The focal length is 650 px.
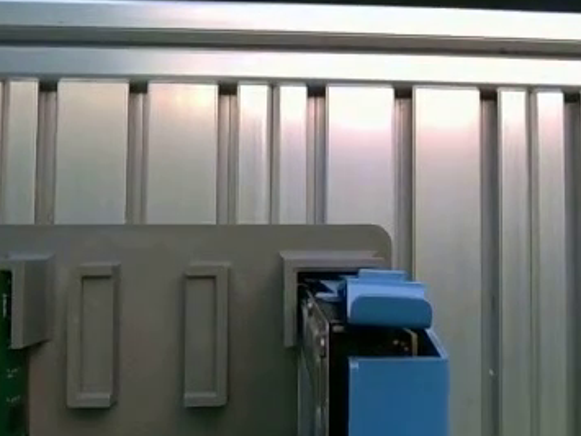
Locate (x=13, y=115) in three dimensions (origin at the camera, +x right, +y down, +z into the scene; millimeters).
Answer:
(-121, -45, 291)

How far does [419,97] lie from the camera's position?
293mm

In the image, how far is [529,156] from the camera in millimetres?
293

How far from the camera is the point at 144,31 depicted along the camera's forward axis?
29.3 cm

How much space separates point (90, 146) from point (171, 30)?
63 millimetres

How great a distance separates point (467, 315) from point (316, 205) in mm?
84

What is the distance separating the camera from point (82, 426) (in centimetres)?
27.7

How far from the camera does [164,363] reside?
27.7cm

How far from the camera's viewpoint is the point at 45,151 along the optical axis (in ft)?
0.959

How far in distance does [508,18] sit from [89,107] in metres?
0.194

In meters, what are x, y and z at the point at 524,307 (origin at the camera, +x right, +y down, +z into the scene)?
(0.107, 0.041, 0.289)

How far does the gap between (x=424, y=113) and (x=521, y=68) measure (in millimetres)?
50

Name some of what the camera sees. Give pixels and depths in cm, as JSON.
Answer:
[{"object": "green memory stick", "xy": [10, 426], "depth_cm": 26.3}]

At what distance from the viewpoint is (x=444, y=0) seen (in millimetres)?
1123

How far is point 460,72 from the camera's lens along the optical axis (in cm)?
29.3
